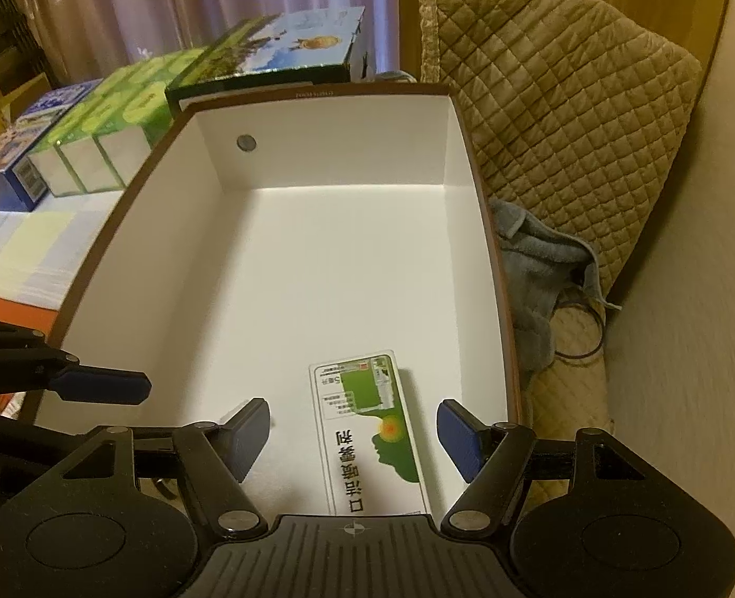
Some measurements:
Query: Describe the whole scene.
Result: A black two-fingered gripper is positioned over an open white container with a brown rim, which has a small white and green printed box inside. Several colourful packages sit behind and to the left of the container. A tan quilted cover and a grey cloth are on the right.
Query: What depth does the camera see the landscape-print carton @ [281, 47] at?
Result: Approximately 14.5 in.
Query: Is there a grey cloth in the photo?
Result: Yes, a grey cloth lies to the right of the open container.
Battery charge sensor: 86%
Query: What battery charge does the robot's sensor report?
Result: The sensor reports a battery charge of 86%.
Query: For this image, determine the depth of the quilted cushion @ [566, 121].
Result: 18.5 in, roughly.
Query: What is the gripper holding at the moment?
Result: Nothing
